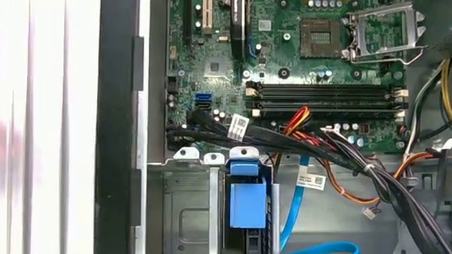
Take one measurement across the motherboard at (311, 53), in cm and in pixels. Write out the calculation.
Actual size: about 22.3 cm
Edges: (168, 53), (390, 53)
Apparent size = 390 - 168 = 222 px
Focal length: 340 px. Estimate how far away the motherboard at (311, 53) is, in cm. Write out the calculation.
Distance = focal length * actual size / apparent size = 340 * 22.3 / 222 = 34.2 cm
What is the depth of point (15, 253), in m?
0.35
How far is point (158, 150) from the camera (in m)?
0.32
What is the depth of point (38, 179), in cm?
35.9
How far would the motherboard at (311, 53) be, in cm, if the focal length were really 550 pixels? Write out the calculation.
Distance = focal length * actual size / apparent size = 550 * 22.3 / 222 = 55.2 cm
